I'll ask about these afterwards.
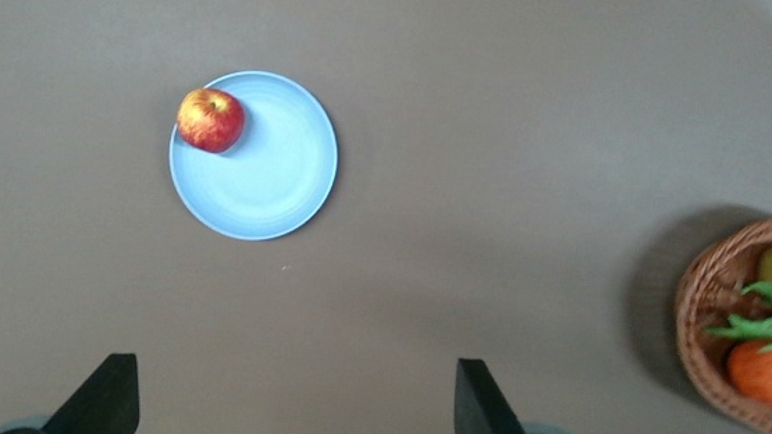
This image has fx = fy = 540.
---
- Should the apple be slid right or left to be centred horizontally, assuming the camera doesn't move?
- right
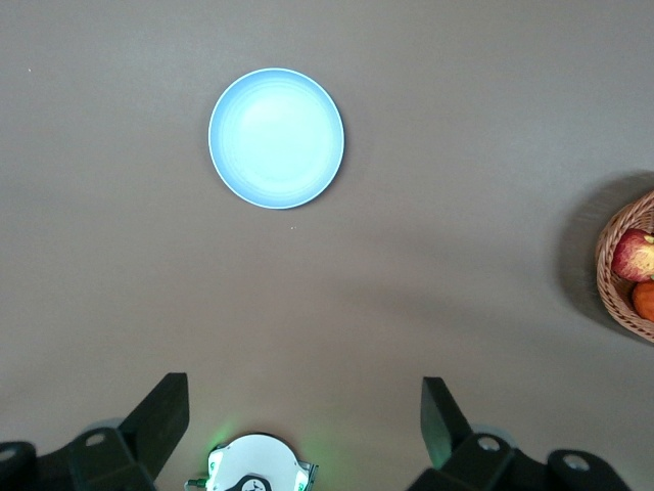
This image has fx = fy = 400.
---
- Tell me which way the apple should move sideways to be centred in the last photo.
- left
